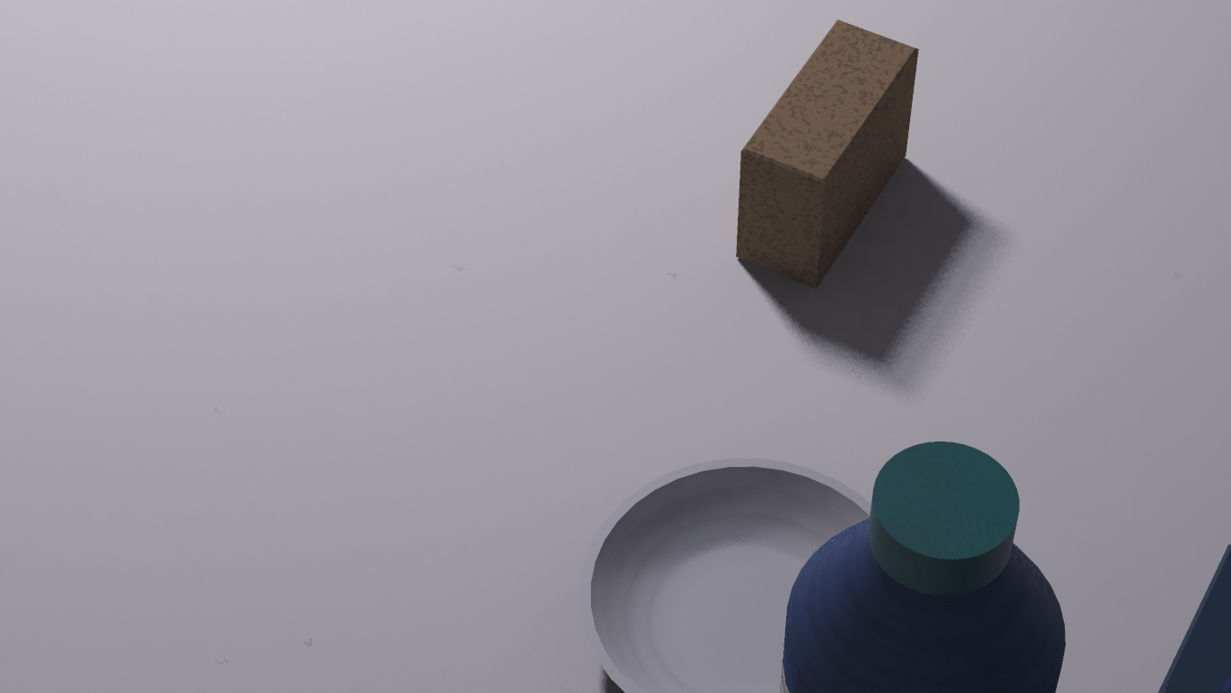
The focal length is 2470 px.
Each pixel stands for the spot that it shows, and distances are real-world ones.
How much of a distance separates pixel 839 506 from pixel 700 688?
0.214ft

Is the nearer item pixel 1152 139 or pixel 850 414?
pixel 850 414

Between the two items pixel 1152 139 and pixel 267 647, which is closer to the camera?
pixel 267 647

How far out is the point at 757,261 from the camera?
75.0cm

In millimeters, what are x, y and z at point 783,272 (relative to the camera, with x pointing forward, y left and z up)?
(747, -51, 22)

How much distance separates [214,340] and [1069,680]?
0.880 feet

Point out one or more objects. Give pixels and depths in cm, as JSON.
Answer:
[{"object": "bowl", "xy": [707, 573], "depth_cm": 67.5}]

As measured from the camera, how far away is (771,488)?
0.681 m

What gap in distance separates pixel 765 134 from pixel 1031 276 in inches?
3.78

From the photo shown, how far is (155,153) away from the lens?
785 mm

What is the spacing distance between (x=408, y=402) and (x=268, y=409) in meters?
0.041

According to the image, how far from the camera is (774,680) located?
2.142 feet

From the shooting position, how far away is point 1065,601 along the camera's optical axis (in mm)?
673

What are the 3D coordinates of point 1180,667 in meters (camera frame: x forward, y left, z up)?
(0.436, -0.100, -0.057)

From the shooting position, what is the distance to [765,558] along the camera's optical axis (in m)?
0.678

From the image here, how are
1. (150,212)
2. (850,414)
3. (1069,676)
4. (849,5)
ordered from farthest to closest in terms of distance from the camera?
(849,5) → (150,212) → (850,414) → (1069,676)

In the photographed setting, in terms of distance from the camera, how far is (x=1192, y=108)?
795mm

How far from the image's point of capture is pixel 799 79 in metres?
0.736
